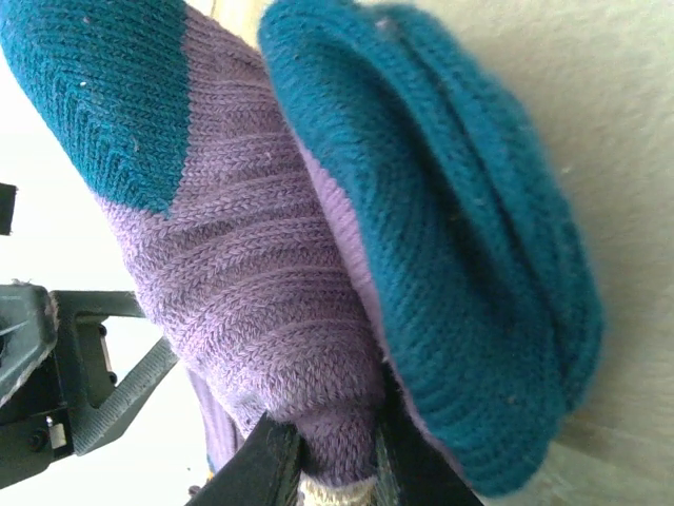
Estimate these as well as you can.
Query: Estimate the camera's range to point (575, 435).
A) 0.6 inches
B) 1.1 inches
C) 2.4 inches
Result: C) 2.4 inches
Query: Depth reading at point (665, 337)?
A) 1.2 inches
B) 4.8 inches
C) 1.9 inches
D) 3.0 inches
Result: C) 1.9 inches
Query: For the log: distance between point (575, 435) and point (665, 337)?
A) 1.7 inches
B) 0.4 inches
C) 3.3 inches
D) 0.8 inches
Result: D) 0.8 inches
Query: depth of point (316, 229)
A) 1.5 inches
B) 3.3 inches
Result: B) 3.3 inches
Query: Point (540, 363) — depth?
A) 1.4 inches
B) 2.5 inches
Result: B) 2.5 inches
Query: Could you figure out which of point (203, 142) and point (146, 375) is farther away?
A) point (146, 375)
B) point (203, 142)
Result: A) point (146, 375)
